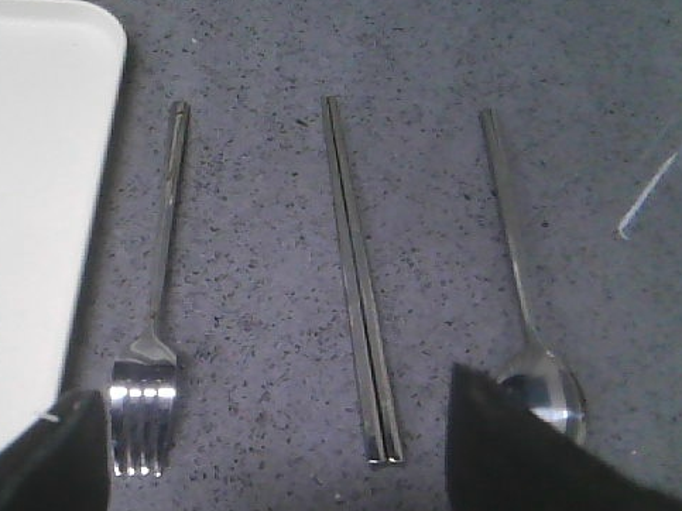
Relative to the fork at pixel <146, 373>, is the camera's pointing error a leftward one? no
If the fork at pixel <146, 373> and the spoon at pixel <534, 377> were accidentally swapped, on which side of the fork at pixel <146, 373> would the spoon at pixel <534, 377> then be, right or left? left
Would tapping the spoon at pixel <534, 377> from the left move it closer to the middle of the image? no
